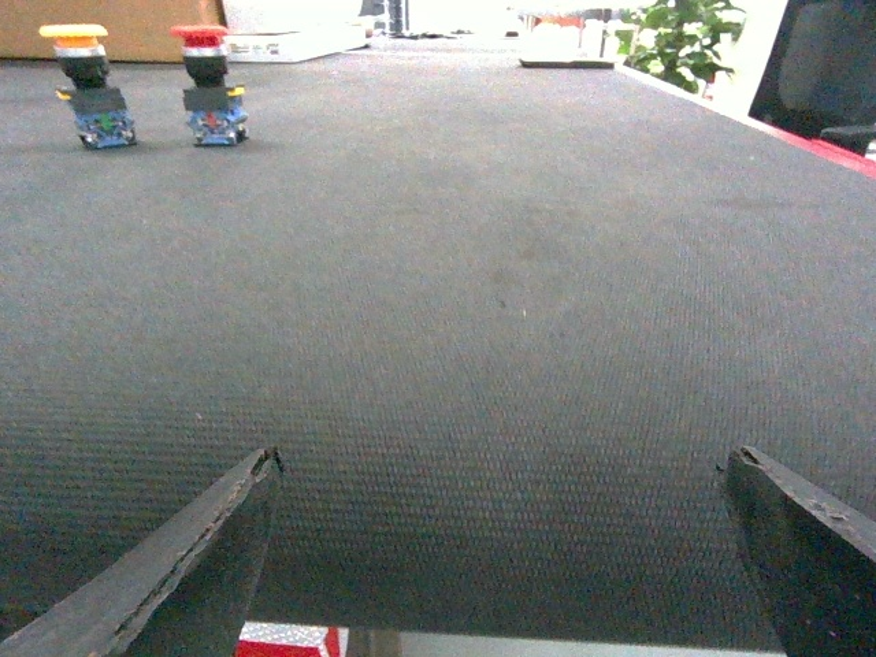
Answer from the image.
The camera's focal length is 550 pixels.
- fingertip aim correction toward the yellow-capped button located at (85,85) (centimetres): left 26.5 and up 3.1
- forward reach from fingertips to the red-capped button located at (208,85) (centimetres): 34.8
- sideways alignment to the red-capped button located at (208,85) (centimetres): left 18.5
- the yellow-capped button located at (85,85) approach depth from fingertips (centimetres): 33.6
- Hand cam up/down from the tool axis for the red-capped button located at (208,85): up
